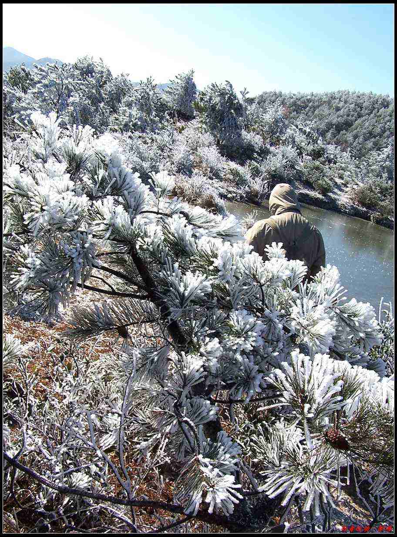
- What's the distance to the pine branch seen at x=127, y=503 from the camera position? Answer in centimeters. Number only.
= 134.4
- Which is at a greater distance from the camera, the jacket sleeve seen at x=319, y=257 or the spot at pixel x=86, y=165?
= jacket sleeve seen at x=319, y=257
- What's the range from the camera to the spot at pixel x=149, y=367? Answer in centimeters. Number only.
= 140.4
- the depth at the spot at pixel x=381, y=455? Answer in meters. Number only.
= 1.251
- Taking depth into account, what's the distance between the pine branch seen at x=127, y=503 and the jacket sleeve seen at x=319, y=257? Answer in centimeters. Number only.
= 187.5
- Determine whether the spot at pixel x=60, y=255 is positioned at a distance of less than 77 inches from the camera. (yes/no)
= Yes.
